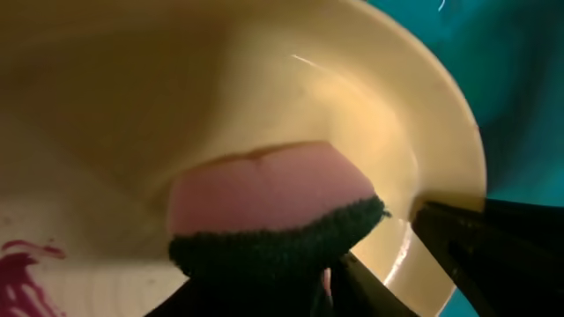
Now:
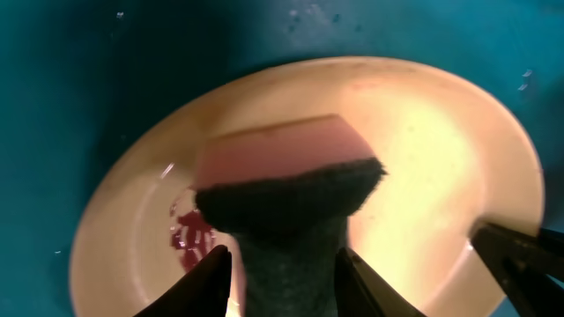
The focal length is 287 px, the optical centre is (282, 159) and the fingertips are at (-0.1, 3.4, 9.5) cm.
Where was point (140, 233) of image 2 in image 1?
out of view
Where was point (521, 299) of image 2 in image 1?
[473, 290]
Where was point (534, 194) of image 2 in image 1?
[473, 158]
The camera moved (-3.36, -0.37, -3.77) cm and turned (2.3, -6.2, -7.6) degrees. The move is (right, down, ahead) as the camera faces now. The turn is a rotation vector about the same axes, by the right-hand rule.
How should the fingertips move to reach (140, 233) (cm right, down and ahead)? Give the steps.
Match in image 1: out of view, so can't triangulate
Depth by eye: about 11.4 cm
Right of the camera = (x - centre x) * depth / focal length = (140 - 282) * 11.4 / 287 = -5.6 cm
Down from the camera = (y - centre y) * depth / focal length = (233 - 159) * 11.4 / 287 = 2.9 cm
Offset = (right, down, depth) - fingertips = (-5.6, 2.9, 11.4) - (-0.1, 3.4, 9.5) = (-5.5, -0.5, 1.9) cm
Would closing now pinch that exact spot? no
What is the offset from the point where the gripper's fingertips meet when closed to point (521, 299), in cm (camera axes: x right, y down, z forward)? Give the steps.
Match in image 1: (473, 290)
Lens distortion: small
Corrected for the turn = (473, 290) rotated by (-2.3, 6.2, 7.6) degrees = (504, 345)
Shift in y = 345 - 299 = 46 px
Pixels from centre = 345 - 159 = 186 px
Depth = (focal length * move down - pixels from centre * move ahead) / shift = (287 * (-0.37) - 186 * (-3.77)) / 46 = (-106.19 - (-701.22)) / 46 = 595.03 / 46 = 12.9 cm
Right of the camera: about 10.9 cm
Down from the camera: about 6.4 cm
Offset = (right, down, depth) - fingertips = (10.9, 6.4, 12.9) - (-0.1, 3.4, 9.5) = (11.0, 3.0, 3.4) cm
Would closing now pinch that exact spot? no
